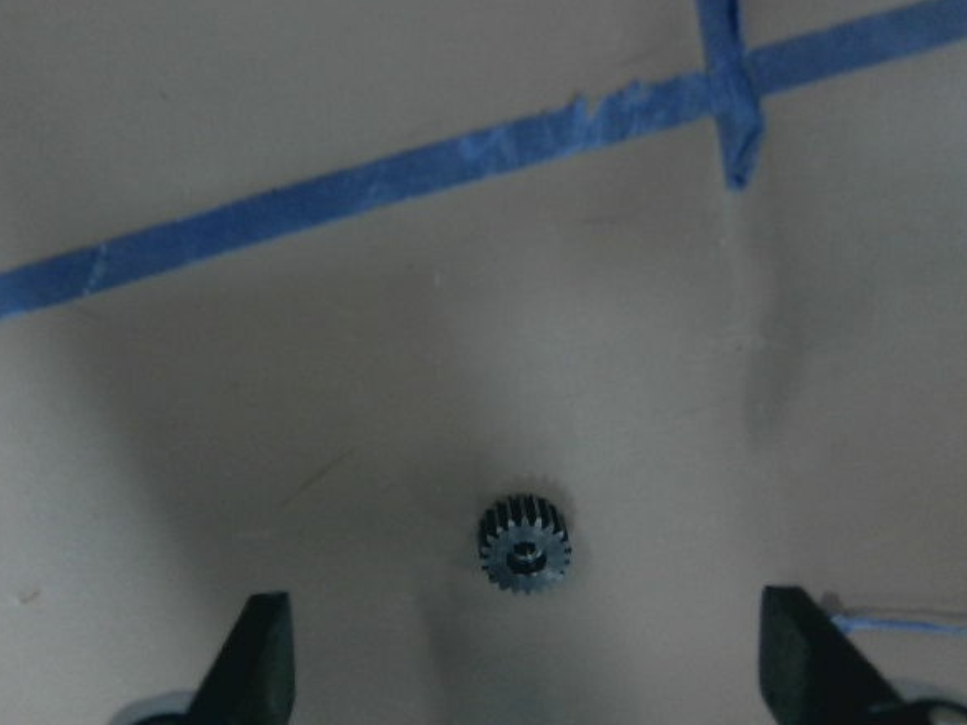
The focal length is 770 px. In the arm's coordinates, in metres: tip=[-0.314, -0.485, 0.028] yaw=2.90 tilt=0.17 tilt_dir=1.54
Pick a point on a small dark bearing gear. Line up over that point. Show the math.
Small dark bearing gear: pixel (525, 538)
Going straight down, the gripper lands at: (511, 550)
Gap right in the picture ≈ 0.003 m
Gap up in the picture ≈ 0.003 m
Picture right, in the arm's axes = (cos(yaw), sin(yaw)) = (cos(2.90), sin(2.90)) = (-0.971, 0.239)
Picture up, in the arm's axes = (-sin(yaw), cos(yaw)) = (-0.239, -0.971)
Move = gap right × picture right + gap up × picture up = 0.003 × (-0.971, 0.239) + 0.003 × (-0.239, -0.971) = (-0.004, -0.002) m
Target = tip + move = (-0.314, -0.485) + (-0.004, -0.002) = (-0.318, -0.487) m
Length of the move = √((-0.004)² + (-0.002)²) = 0.004 m
Lined up to begin with (within 0.02 m)? 0.004 < 0.02, so yes
